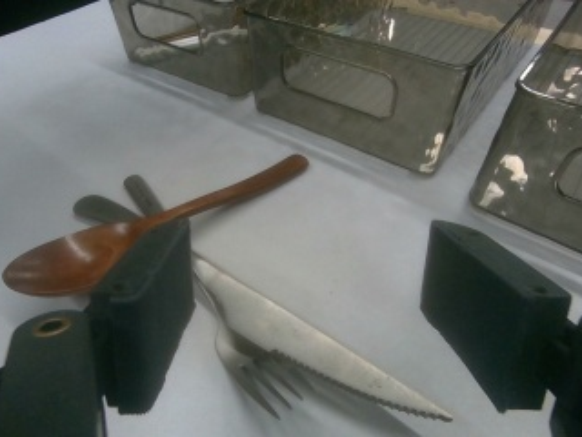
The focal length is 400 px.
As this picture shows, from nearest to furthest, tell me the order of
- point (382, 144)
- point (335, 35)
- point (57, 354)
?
point (57, 354) → point (335, 35) → point (382, 144)

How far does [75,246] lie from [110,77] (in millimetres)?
239

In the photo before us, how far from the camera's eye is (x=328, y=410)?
166mm

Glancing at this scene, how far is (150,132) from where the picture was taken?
0.302 m

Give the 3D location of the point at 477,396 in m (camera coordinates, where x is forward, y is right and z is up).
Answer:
(0.170, 0.079, -0.075)

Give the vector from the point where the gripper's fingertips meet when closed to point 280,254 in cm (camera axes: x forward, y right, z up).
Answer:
(10.9, -0.9, -1.3)

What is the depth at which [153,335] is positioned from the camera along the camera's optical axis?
73 mm

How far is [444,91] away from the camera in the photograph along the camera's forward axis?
8.67 inches

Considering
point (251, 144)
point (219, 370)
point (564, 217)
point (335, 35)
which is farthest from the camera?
point (251, 144)

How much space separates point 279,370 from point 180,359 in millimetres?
46

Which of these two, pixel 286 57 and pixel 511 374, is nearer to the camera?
pixel 511 374

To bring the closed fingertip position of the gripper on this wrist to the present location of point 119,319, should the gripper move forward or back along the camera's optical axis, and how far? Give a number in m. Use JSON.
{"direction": "back", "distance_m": 0.048}

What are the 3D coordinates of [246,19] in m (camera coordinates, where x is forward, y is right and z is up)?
(0.265, -0.030, 0.134)

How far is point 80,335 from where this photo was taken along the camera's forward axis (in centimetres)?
6.1

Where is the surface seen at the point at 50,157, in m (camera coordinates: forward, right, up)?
(0.282, -0.178, 0.045)

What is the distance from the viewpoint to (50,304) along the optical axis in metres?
0.199

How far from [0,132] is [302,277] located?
277mm

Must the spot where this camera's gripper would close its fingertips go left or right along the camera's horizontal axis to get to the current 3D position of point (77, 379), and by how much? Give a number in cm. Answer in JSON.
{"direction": "left", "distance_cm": 3.2}

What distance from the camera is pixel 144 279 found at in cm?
7.1

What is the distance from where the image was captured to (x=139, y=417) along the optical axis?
0.163 metres

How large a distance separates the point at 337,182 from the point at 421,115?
0.064m

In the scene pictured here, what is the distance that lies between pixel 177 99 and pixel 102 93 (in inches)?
2.78

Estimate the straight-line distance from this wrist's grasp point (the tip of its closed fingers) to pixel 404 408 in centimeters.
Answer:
8.4

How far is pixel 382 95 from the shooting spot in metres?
0.241

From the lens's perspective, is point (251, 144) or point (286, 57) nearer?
point (286, 57)

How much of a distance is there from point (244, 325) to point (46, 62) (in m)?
0.368

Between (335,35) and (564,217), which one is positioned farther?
(335,35)
